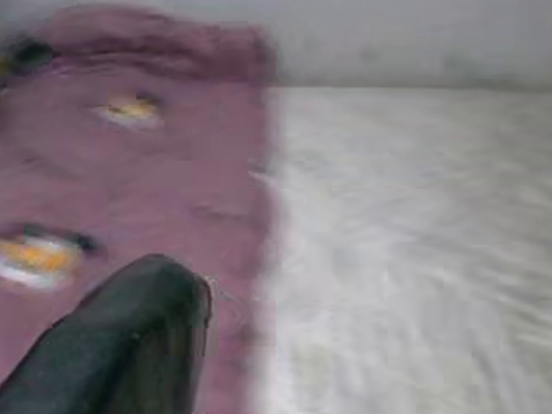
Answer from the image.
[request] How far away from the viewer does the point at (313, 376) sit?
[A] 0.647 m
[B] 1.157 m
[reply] [A] 0.647 m
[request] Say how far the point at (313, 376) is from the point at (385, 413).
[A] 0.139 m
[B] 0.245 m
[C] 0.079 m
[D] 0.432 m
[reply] [C] 0.079 m
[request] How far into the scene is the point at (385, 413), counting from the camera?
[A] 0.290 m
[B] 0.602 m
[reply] [B] 0.602 m
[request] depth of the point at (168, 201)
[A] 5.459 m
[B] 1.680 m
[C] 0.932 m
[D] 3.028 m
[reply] [C] 0.932 m
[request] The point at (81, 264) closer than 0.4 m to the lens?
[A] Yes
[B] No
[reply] [B] No
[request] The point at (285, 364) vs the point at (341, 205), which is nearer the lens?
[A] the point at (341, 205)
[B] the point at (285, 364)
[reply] [B] the point at (285, 364)
